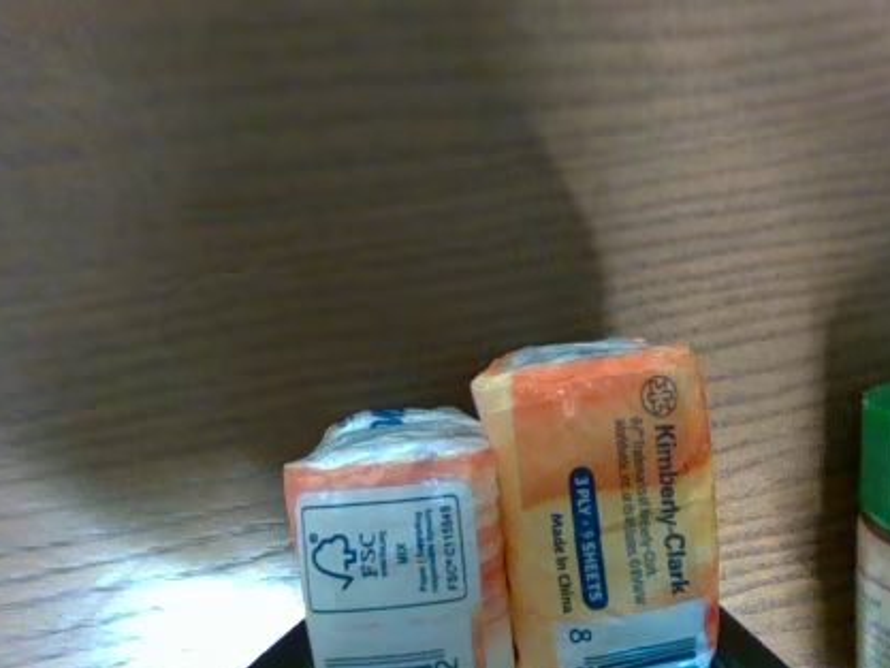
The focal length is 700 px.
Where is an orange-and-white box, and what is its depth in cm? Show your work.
Location: (389, 491)
Edges: (306, 603), (504, 583)
Apparent span = sqrt((504 - 306)^2 + (603 - 583)^2) = 199 px
Actual span: about 2.0 cm
Depth = focal length * actual span / apparent span = 700 * 2.0 / 199 = 7.0 cm
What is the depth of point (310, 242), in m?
0.12
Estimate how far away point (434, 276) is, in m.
0.13
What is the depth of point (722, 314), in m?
0.14
